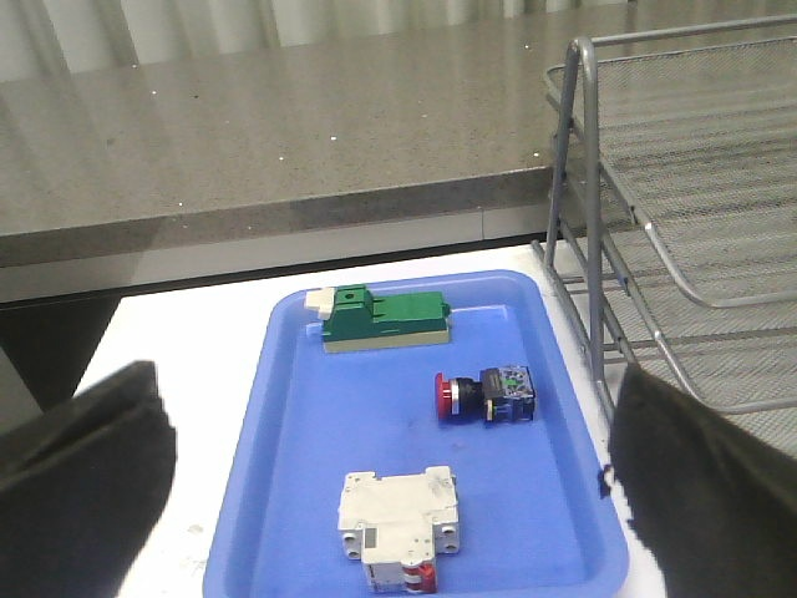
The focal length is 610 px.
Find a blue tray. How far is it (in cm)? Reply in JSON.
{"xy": [328, 416], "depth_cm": 51.1}
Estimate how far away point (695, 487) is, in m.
0.078
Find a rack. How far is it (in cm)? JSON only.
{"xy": [681, 180], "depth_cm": 46.2}
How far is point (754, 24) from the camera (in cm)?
41.6
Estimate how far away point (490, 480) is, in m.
0.443
